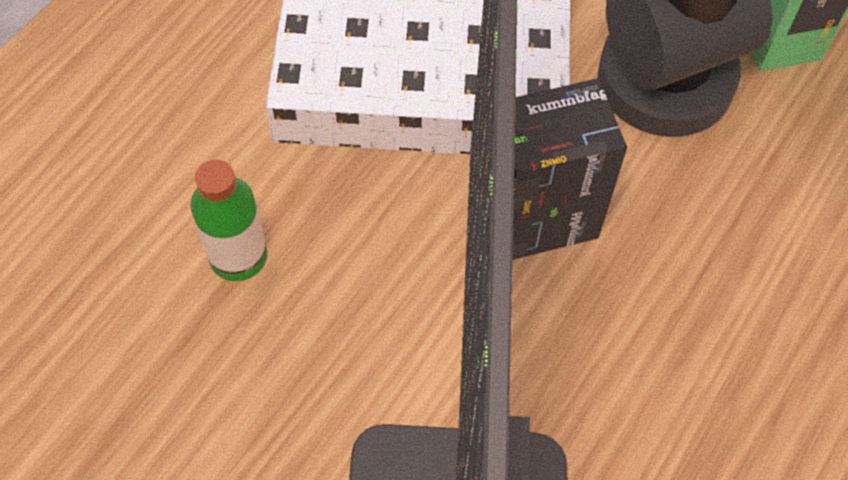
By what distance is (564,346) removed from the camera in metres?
0.94

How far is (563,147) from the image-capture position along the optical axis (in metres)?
0.85

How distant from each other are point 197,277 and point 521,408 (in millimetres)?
297

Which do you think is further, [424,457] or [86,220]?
[86,220]

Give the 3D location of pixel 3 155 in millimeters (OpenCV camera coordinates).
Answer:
(-381, -76, 1016)

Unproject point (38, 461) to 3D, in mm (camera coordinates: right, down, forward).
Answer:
(-304, 174, 884)

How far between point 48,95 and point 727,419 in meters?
0.67

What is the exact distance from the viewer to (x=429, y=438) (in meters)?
0.89

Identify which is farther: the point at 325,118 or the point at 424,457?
the point at 325,118

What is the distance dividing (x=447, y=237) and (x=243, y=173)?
194mm

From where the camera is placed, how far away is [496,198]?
0.43 m

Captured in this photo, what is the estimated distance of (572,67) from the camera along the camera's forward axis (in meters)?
1.07

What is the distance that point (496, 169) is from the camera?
0.44 metres

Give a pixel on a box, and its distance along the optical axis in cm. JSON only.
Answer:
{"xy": [563, 166], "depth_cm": 85.0}

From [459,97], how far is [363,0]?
138 mm

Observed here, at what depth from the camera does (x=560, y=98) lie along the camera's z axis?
2.857 ft

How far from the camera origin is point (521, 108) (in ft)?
2.84

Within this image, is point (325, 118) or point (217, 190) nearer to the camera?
point (217, 190)
